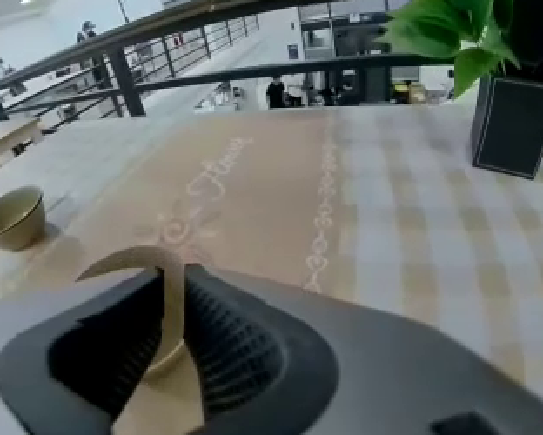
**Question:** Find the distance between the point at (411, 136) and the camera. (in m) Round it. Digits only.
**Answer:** 0.40

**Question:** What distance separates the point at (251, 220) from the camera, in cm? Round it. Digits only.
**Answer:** 31

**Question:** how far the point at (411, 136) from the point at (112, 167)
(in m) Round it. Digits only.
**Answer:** 0.51

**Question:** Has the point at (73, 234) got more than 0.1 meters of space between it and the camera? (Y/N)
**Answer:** Y

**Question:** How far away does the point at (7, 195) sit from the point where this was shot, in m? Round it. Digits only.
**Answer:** 0.28

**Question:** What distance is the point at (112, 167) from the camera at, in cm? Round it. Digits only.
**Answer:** 41

